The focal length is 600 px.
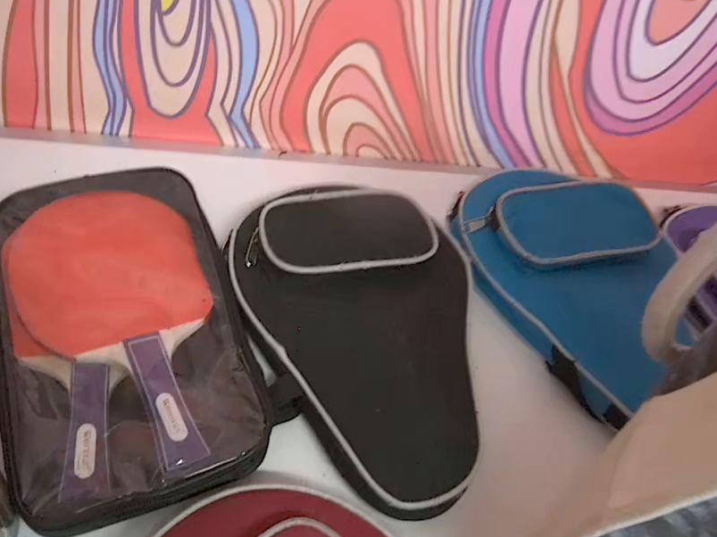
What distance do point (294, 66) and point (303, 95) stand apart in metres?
0.031

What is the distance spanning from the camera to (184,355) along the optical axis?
41.0cm

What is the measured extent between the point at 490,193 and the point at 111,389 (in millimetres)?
398

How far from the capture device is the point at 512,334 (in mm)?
534

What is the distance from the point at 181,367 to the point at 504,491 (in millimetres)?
242

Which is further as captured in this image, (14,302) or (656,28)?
(656,28)

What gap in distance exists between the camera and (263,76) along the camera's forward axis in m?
0.591

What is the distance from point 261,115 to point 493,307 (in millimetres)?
291

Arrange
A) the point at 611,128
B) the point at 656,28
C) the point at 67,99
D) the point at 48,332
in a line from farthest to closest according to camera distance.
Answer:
the point at 611,128, the point at 656,28, the point at 67,99, the point at 48,332

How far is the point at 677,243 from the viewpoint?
64.0 centimetres

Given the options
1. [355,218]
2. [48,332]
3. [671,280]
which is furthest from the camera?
[355,218]

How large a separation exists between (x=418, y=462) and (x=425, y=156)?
381 mm

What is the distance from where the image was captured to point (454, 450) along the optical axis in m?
0.401

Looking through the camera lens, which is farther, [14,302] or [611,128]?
[611,128]

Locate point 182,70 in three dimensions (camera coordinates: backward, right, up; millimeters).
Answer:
(-569, -172, 178)

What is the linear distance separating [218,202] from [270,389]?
201mm

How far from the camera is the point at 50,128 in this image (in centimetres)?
58.0

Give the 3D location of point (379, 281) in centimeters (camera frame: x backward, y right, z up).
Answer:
(-48.4, 1.4, -1.1)

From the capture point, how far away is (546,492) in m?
0.441

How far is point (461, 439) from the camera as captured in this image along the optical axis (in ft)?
1.336

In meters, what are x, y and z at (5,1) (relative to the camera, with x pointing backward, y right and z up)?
(-0.495, -0.308, 0.217)

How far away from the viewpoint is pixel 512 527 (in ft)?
1.366

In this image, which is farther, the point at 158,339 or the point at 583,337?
the point at 583,337
